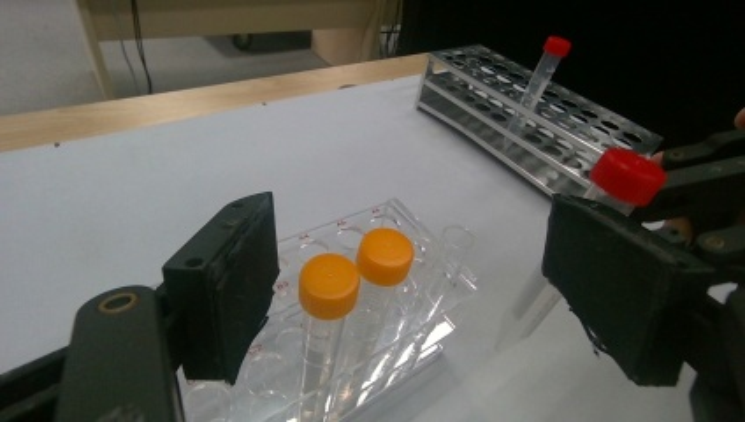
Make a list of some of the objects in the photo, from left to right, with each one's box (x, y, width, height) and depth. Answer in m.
1. clear plastic tube rack: [181, 199, 295, 223]; 0.149 m
2. clear uncapped test tube: [299, 253, 61, 169]; 0.126 m
3. clear uncapped test tube: [329, 227, 86, 193]; 0.139 m
4. clear uncapped test tube: [378, 225, 98, 164]; 0.208 m
5. metal test tube rack: [416, 46, 246, 149]; 0.462 m
6. clear uncapped test tube: [497, 148, 169, 202]; 0.125 m
7. clear uncapped test tube: [508, 35, 63, 100]; 0.342 m

